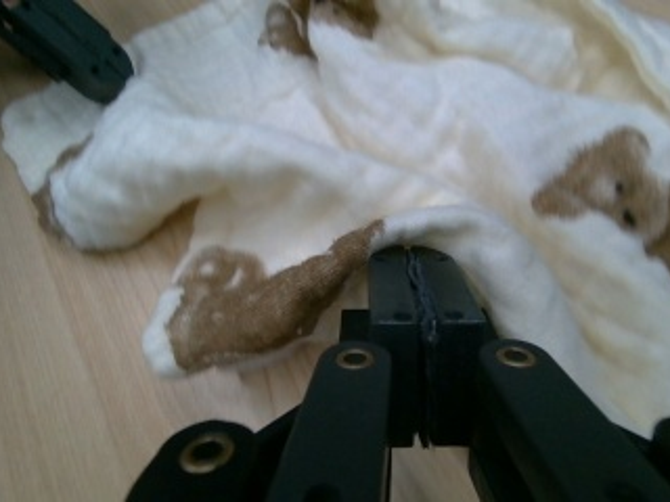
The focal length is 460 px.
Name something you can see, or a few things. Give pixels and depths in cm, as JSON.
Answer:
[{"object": "cloth", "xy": [428, 157], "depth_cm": 12.7}]

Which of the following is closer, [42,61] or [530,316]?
[530,316]

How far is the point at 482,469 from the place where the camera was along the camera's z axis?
0.229 feet

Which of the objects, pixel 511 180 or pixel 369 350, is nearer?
pixel 369 350

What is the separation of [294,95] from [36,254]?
10.6cm

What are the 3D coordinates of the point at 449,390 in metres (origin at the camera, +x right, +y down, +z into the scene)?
(0.020, 0.024, 0.076)

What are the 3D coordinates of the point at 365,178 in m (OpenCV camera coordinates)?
(0.008, -0.018, 0.115)

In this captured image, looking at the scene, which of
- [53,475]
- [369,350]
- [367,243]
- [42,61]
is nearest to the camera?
[369,350]

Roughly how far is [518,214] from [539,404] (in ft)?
0.171

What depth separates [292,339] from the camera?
0.099 meters

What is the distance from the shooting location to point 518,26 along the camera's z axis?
0.482 feet

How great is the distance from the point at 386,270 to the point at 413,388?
0.025 metres

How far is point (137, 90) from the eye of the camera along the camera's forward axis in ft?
0.532

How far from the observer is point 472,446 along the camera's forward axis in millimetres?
76

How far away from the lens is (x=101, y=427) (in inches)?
5.03

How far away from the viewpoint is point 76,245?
157mm

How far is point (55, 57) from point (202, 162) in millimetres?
92

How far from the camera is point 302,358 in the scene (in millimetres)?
105
